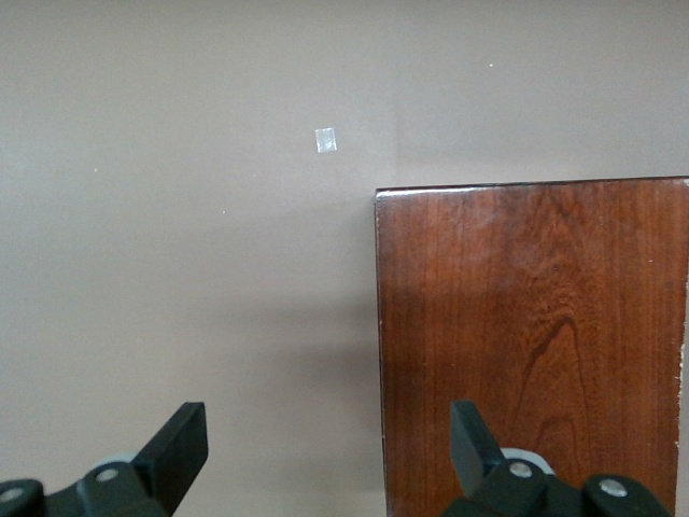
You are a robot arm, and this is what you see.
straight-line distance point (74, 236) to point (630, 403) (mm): 673
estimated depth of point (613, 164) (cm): 52.9
